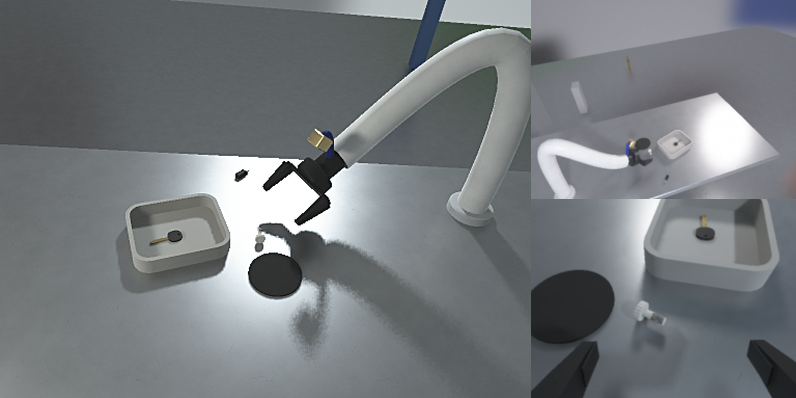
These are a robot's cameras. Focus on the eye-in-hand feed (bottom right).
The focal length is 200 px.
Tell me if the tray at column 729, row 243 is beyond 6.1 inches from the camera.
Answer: yes
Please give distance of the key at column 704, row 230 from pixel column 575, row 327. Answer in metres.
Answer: 0.207 metres
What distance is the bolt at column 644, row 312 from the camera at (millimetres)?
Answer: 186 millimetres
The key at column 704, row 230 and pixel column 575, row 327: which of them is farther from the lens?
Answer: the key at column 704, row 230
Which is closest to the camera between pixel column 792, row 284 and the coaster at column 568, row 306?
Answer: the coaster at column 568, row 306
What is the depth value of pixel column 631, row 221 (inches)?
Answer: 11.9 inches
